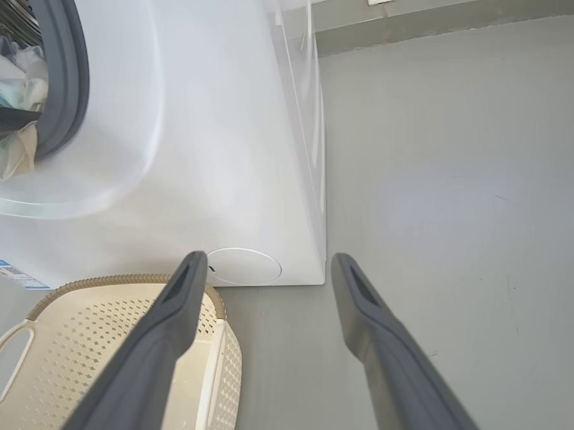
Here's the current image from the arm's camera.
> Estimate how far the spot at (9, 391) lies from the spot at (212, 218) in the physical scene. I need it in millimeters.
314
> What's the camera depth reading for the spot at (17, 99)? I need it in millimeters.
278
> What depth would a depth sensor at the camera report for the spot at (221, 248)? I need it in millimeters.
379
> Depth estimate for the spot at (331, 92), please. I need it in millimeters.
764
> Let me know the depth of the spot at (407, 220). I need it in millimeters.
495
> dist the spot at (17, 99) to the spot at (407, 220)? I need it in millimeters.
514
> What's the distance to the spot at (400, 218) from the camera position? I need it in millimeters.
499
